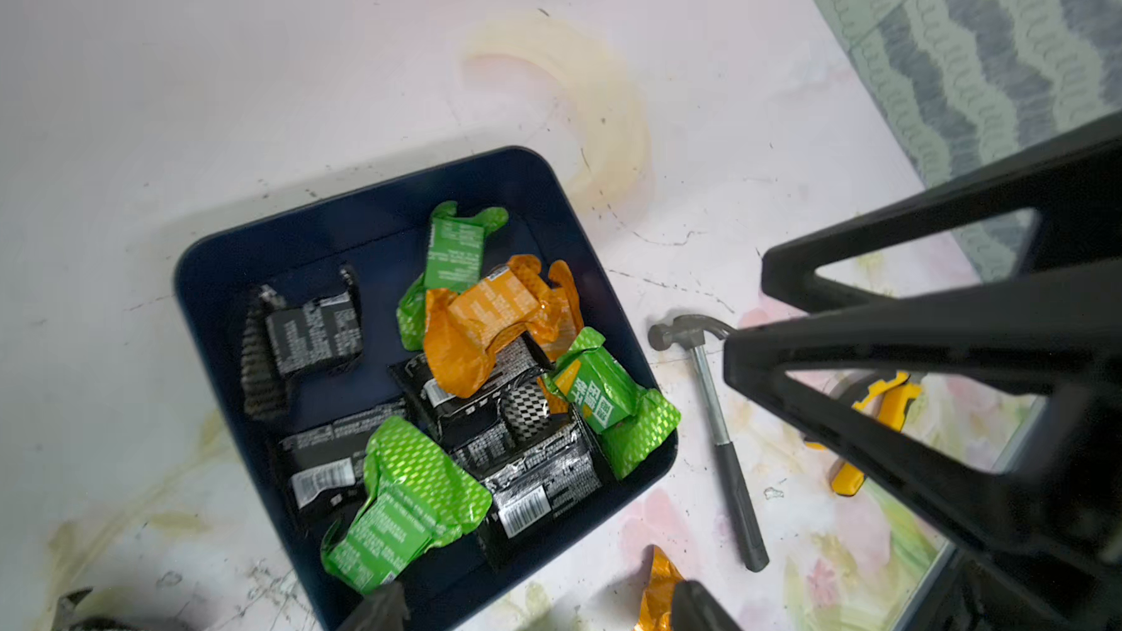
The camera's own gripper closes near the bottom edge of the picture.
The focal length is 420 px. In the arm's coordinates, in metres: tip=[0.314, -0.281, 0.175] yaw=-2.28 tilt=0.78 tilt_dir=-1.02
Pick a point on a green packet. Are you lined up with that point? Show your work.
Green packet: at (427, 505)
Going straight down, the gripper lands at: (457, 536)
Offset right in the image ≈ -0.019 m
Offset up in the image ≈ 0.017 m
Image right, in the arm's axes = (cos(yaw), sin(yaw)) = (cos(-2.28), sin(-2.28)) = (-0.651, -0.759)
Image up, in the arm's axes = (-sin(yaw), cos(yaw)) = (0.759, -0.651)
Move = offset right × image right + offset up × image up = -0.019 × (-0.651, -0.759) + 0.017 × (0.759, -0.651) = (0.025, 0.003) m
Target = tip + move = (0.314, -0.281) + (0.025, 0.003) = (0.339, -0.278) m
Length of the move = √(0.025² + 0.003²) = 0.025 m
Lined up (within 0.02 m)? 0.025 ≥ 0.02, so no
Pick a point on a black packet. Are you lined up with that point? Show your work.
Black packet: at (322, 454)
Going straight down, the gripper lands at: (457, 536)
Offset right in the image ≈ -0.070 m
Offset up in the image ≈ 0.039 m
Image right, in the arm's axes = (cos(yaw), sin(yaw)) = (cos(-2.28), sin(-2.28)) = (-0.651, -0.759)
Image up, in the arm's axes = (-sin(yaw), cos(yaw)) = (0.759, -0.651)
Move = offset right × image right + offset up × image up = -0.070 × (-0.651, -0.759) + 0.039 × (0.759, -0.651) = (0.075, 0.028) m
Target = tip + move = (0.314, -0.281) + (0.075, 0.028) = (0.389, -0.253) m
Length of the move = √(0.075² + 0.028²) = 0.080 m
Lined up (within 0.02 m)? 0.080 ≥ 0.02, so no
